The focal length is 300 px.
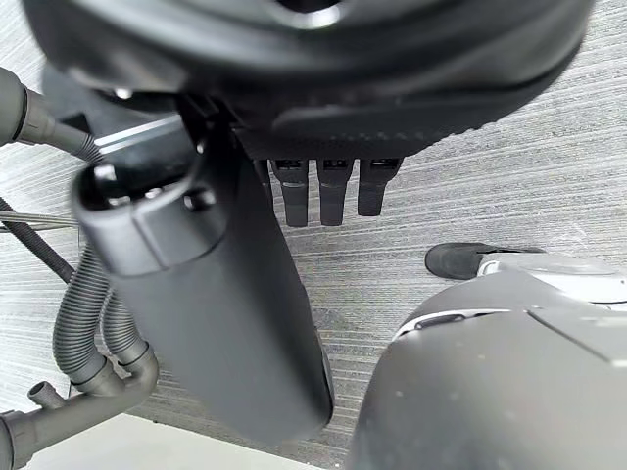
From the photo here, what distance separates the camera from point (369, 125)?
60mm

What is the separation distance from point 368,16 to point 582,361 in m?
0.113

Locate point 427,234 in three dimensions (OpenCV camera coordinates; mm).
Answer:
(220, -7, 591)

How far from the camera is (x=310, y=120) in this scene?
5.8 centimetres

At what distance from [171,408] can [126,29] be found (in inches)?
39.28

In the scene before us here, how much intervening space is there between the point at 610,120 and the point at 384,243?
43.0 centimetres

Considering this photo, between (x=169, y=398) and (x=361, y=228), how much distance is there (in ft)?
2.324

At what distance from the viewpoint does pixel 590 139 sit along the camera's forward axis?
1.622 feet

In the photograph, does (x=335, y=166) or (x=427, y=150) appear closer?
(x=335, y=166)

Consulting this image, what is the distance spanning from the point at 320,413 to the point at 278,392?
0.022m

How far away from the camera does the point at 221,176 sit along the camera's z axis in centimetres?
5.2

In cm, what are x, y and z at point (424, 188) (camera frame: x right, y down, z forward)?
(21.5, -10.0, 59.6)

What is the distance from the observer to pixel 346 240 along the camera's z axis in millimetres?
662

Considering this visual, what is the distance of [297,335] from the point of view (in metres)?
0.074

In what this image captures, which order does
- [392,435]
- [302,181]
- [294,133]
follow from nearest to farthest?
[294,133] < [392,435] < [302,181]

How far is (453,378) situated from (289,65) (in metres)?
0.111

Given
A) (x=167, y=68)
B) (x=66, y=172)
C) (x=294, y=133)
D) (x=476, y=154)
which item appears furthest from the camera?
(x=66, y=172)

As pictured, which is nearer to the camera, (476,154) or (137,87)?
(137,87)

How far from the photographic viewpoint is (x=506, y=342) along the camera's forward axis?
10.6 centimetres

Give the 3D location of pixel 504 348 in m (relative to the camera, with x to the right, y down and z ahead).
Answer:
(0.066, 0.039, 0.105)

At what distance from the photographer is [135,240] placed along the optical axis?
4.6 centimetres

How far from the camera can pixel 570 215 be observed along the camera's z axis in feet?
1.649

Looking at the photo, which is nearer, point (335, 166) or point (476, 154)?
point (335, 166)
